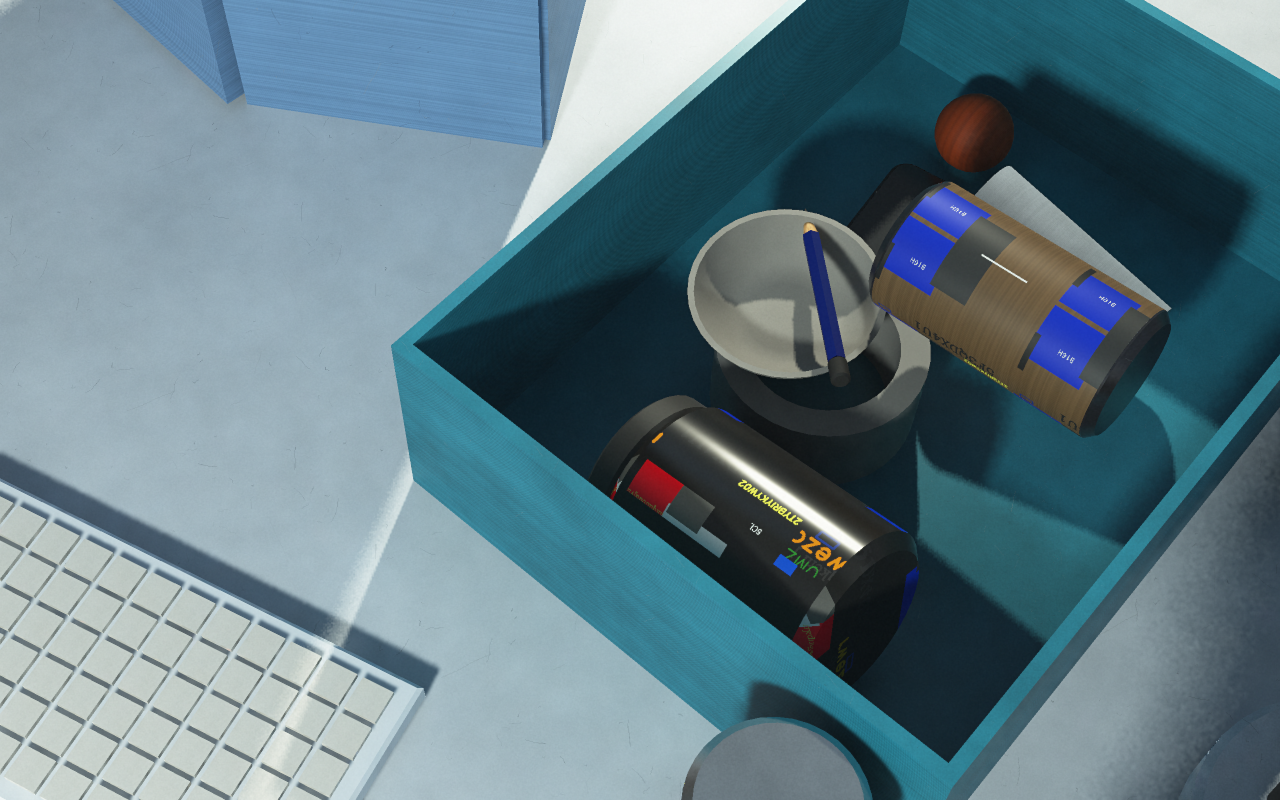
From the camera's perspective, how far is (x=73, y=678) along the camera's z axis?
0.793 m

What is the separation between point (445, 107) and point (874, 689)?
0.395 m

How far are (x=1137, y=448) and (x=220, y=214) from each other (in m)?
0.496

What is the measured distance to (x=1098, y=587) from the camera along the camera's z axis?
2.339 ft

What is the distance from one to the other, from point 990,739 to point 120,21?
657 millimetres

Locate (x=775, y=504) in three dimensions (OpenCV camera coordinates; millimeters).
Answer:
(57, 44, 747)

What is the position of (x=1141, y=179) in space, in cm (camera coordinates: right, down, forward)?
(27.4, -12.1, 96.3)

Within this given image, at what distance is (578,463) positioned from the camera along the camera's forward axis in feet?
2.858

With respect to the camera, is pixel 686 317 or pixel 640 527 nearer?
pixel 640 527

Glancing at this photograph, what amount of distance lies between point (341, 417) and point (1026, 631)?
1.152 feet

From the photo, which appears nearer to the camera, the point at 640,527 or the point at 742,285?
the point at 640,527

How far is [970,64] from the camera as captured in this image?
0.995m

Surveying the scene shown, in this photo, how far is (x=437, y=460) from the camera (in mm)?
823

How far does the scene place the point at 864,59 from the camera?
0.995 metres

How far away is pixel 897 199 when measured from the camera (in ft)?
3.130

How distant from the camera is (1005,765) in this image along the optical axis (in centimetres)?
79.8

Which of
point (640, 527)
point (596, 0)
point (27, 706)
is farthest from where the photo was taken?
point (596, 0)

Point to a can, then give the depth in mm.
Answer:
(1018,308), 761 mm

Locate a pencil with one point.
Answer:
[825, 307]
